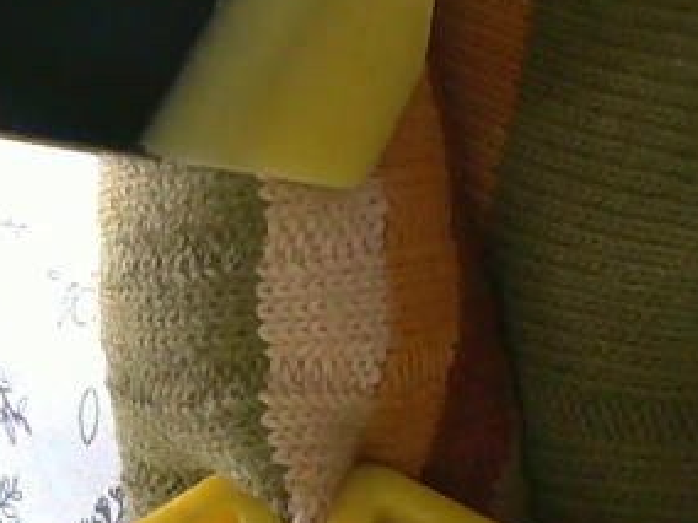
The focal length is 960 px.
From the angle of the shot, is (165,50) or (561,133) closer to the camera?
(165,50)

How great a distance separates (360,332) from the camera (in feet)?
0.275

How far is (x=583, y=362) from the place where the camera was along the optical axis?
0.095 m

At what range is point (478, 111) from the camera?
9.8cm

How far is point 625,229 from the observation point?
9.3cm

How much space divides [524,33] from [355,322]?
0.036 meters

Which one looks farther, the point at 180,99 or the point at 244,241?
the point at 244,241

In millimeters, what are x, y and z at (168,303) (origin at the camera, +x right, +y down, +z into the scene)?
(-16, 4, 85)

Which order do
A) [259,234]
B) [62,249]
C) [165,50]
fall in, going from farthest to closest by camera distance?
[62,249] → [259,234] → [165,50]

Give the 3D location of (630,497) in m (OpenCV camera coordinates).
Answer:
(0.026, 0.022, 0.093)

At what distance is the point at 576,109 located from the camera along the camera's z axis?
3.76 inches

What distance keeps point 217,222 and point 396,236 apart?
0.016 m

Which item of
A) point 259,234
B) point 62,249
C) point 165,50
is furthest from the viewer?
point 62,249

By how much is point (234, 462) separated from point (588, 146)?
0.045m

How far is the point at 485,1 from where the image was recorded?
0.098 m

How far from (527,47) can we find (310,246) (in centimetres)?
3.3

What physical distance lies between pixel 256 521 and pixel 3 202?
0.330 feet

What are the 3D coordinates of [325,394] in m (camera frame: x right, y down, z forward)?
(-0.002, 0.011, 0.084)

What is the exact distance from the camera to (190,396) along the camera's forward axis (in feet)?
0.282

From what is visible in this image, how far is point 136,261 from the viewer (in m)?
0.087

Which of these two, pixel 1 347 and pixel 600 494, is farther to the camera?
pixel 1 347

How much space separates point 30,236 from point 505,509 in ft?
0.312

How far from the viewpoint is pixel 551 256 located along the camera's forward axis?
0.315 feet
